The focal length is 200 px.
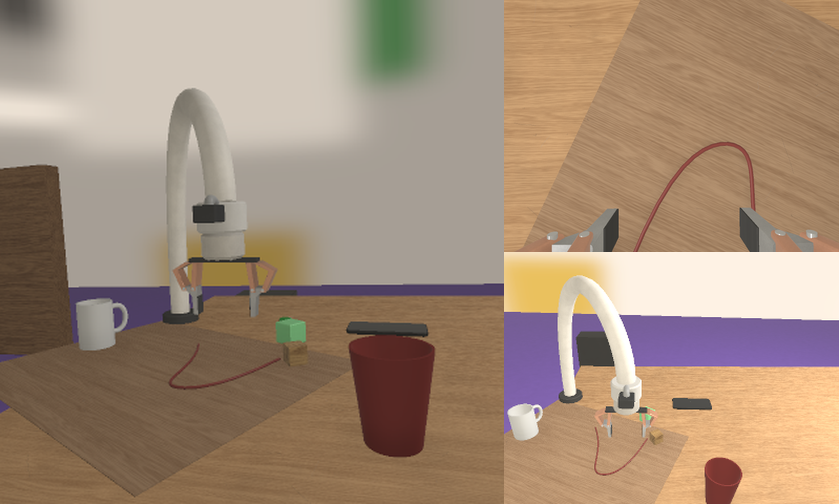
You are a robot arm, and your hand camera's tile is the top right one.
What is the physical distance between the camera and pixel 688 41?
0.238 meters

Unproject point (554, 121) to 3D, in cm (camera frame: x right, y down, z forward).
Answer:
(-13.5, -0.6, 23.6)

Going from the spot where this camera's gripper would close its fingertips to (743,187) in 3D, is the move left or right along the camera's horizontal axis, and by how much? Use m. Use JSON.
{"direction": "right", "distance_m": 0.081}

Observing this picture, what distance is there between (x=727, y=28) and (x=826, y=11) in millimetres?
121

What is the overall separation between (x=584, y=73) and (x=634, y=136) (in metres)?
0.092

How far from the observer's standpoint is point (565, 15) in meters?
0.235

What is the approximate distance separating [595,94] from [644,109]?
0.197 ft

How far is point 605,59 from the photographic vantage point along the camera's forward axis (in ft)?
0.777

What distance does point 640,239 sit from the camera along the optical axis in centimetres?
23.4

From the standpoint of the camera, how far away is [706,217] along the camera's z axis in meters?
0.240

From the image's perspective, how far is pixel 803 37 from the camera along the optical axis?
0.793 feet

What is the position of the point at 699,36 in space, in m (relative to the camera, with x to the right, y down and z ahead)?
(0.032, -0.104, 0.238)

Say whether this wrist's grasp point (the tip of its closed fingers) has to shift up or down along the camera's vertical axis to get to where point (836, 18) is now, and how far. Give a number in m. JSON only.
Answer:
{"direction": "up", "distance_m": 0.193}

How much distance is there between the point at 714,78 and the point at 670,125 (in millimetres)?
75

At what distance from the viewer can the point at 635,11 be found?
0.236m

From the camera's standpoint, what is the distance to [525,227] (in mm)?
236

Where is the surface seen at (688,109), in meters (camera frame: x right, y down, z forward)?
(0.019, -0.020, 0.239)

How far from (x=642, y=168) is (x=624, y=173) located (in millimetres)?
21

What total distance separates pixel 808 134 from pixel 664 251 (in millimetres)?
220

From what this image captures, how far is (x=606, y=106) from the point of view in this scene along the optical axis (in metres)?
0.236

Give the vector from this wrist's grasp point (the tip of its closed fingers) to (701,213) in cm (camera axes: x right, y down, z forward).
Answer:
(3.0, 3.9, 10.4)

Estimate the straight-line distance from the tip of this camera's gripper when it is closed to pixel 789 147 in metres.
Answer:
0.177
